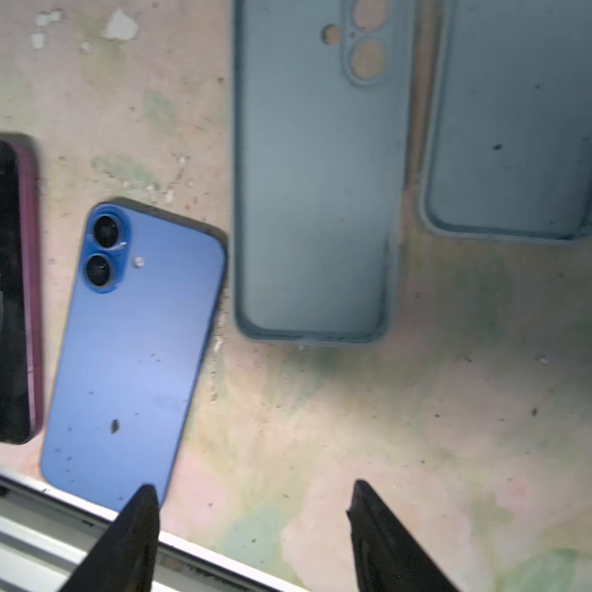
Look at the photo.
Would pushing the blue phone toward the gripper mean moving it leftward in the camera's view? no
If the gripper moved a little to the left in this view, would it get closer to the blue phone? yes
